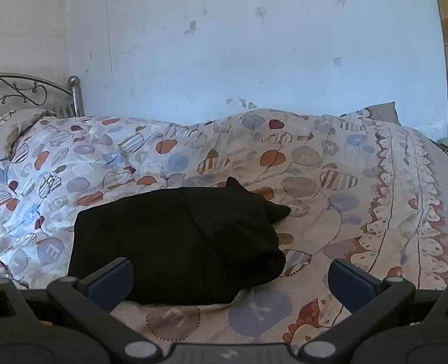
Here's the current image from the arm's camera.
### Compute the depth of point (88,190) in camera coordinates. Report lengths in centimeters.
Roughly 67 cm.

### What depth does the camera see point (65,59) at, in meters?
About 1.85 m from the camera.

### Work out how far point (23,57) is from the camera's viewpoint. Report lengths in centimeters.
Roughly 150 cm from the viewpoint.

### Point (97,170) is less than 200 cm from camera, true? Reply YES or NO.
YES

